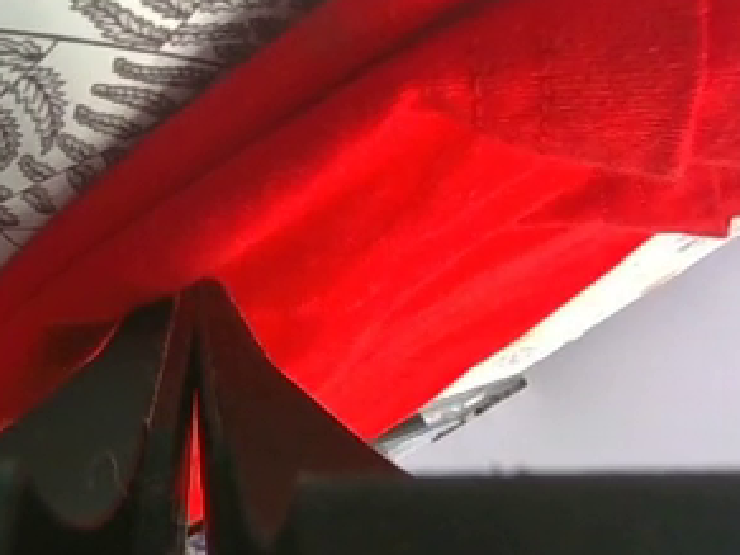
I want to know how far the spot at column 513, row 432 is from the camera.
33.0 inches
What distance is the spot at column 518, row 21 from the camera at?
4.2 inches
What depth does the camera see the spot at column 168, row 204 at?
4.5 inches
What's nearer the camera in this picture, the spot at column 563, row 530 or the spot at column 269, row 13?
the spot at column 563, row 530
